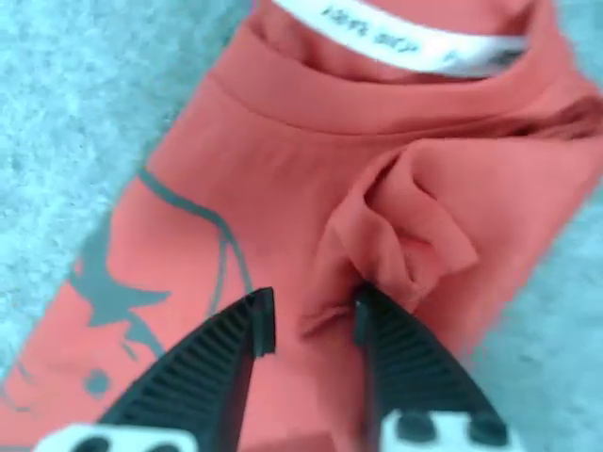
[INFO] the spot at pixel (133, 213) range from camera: 14.8 cm
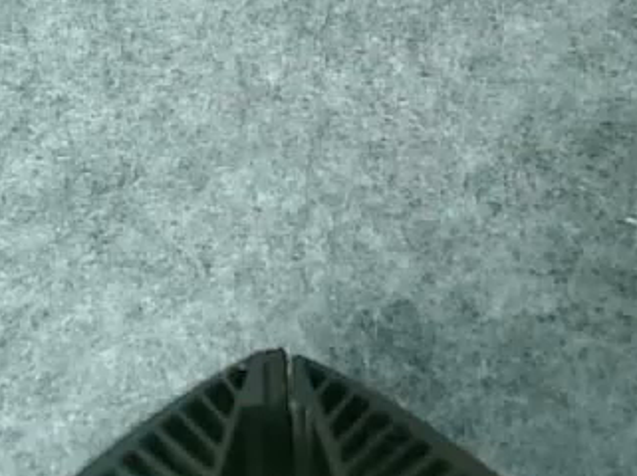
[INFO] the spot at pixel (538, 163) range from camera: 16.4 cm
